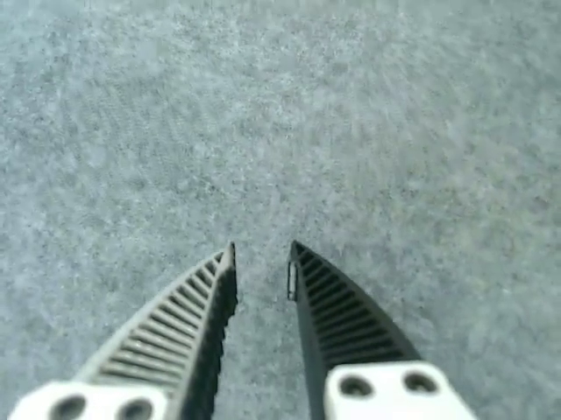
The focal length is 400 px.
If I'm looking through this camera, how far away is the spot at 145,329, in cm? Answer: 9.3 cm.
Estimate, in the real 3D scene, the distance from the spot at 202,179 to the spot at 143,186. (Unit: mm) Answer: 28 mm.
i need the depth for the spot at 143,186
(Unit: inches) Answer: 7.5 in.
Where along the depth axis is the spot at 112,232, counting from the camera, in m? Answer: 0.185 m.
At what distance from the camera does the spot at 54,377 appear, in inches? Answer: 6.7 in.
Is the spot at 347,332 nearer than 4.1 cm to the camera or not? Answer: No.
